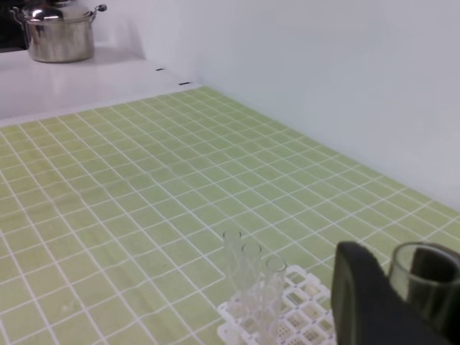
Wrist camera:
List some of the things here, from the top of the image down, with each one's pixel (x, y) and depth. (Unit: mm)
- stainless steel pot: [60, 31]; 1288 mm
- white plastic test tube rack: [306, 318]; 397 mm

